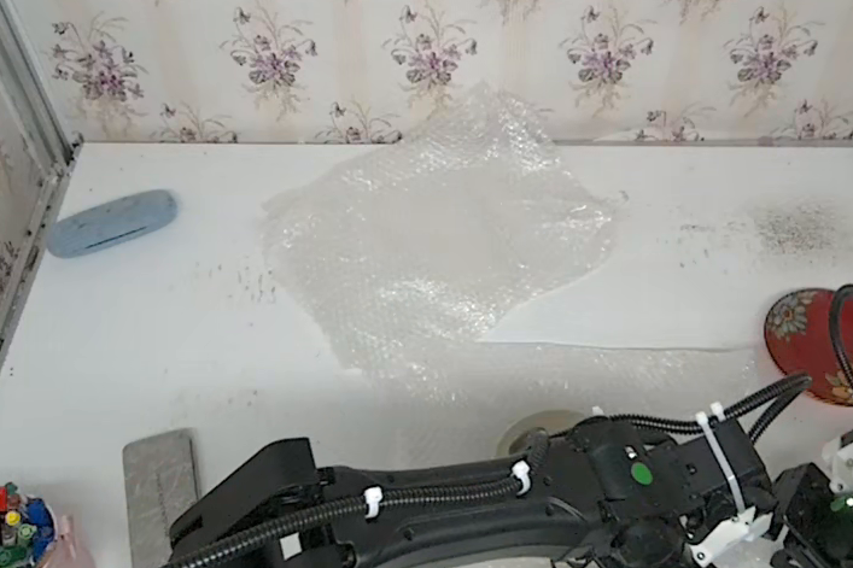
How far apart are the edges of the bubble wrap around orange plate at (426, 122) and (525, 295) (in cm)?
29.0
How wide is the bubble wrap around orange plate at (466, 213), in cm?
29.4
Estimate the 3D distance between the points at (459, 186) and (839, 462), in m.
0.575
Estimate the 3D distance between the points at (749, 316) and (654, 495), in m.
0.542
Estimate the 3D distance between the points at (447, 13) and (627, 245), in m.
0.373
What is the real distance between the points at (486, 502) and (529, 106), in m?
0.770
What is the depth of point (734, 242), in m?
1.125
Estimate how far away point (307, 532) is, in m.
0.487
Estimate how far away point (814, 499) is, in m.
0.737
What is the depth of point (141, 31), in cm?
111.6
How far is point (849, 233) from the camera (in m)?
1.140
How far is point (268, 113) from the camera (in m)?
1.213
